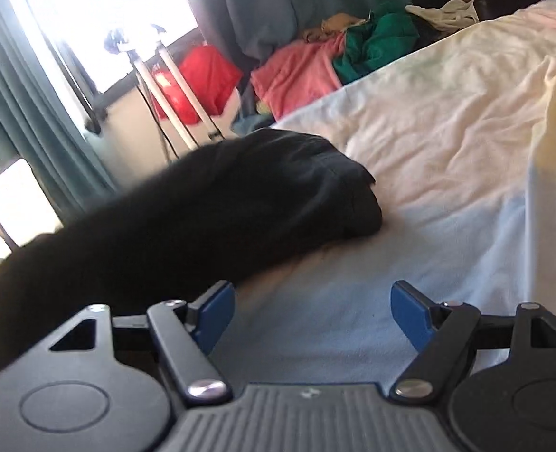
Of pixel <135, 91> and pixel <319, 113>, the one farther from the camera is pixel <135, 91>.
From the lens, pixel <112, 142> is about 166.0 cm away.
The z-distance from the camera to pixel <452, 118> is 37.6 cm.
